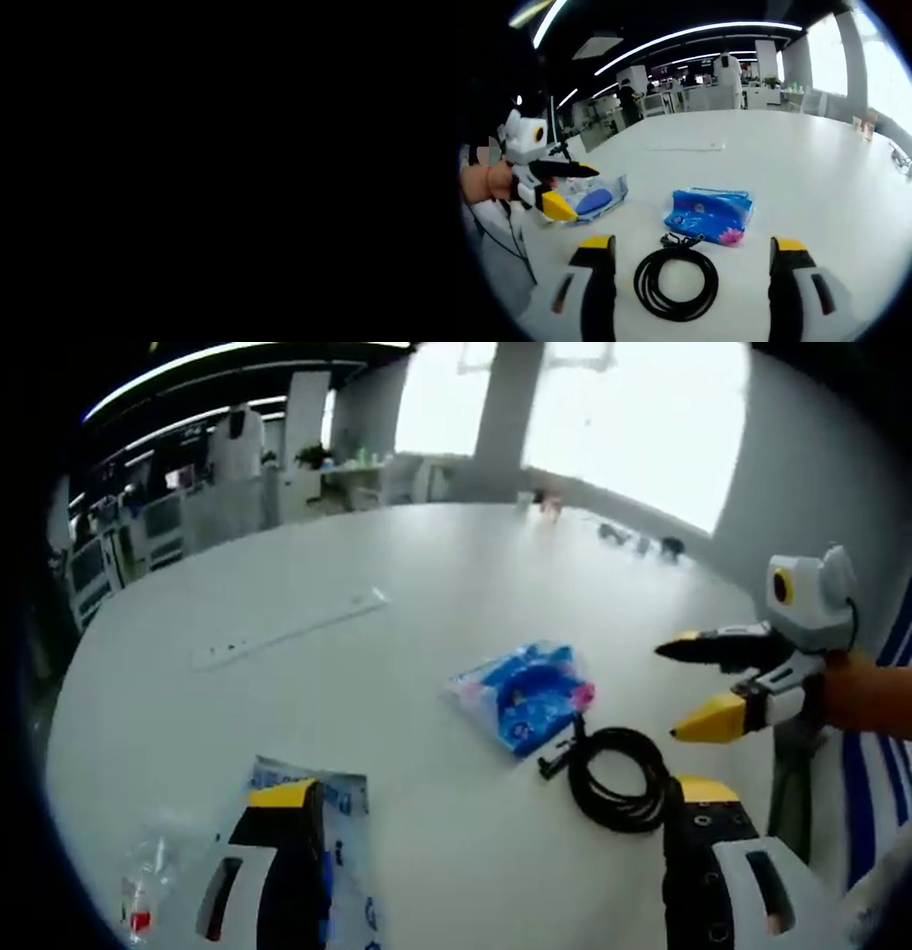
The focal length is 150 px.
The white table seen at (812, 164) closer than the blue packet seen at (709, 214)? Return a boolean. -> False
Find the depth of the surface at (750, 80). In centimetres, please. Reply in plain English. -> The camera is 455.8 centimeters from the surface at (750, 80).
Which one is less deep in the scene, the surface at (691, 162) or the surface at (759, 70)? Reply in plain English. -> The surface at (691, 162), by the look of it.
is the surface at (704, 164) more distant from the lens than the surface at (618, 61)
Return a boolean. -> False
